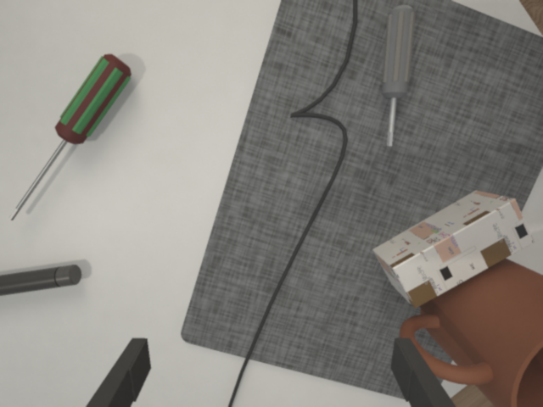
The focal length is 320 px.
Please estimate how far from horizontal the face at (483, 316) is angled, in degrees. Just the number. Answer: 90
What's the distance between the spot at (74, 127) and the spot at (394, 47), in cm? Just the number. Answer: 21.9
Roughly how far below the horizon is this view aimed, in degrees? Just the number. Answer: 79
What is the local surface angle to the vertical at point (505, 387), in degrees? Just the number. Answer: 0
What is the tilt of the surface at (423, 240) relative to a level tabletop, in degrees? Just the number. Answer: 90
